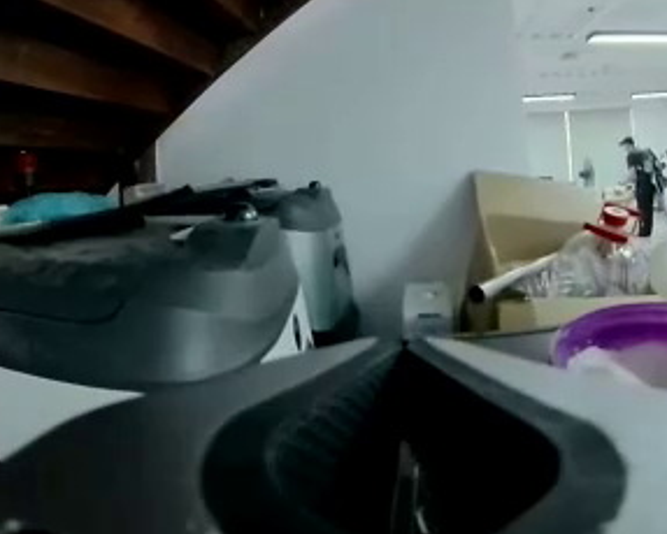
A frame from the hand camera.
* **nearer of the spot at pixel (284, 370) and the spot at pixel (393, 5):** spot at pixel (284, 370)
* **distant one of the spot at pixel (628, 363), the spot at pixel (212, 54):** spot at pixel (212, 54)
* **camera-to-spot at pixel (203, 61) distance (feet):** 4.1
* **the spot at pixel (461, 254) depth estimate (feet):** 4.7
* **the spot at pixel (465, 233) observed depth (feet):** 4.6
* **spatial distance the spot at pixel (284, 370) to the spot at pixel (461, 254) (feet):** 4.7
